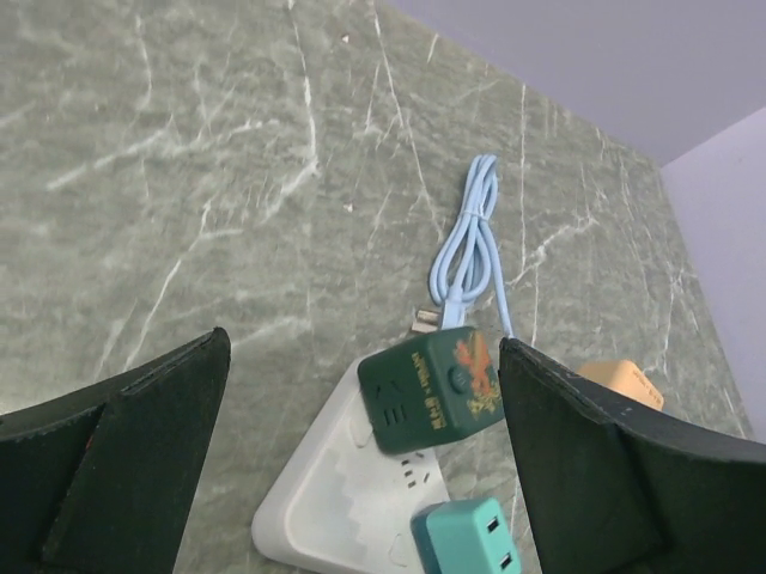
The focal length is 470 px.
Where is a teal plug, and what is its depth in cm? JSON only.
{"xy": [461, 535], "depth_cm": 23.3}
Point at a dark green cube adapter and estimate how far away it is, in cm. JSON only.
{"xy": [429, 388], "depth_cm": 23.6}
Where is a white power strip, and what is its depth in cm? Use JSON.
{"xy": [336, 513], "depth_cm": 23.3}
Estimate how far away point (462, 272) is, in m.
0.377
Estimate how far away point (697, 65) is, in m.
0.614
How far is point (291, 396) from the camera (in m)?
0.288
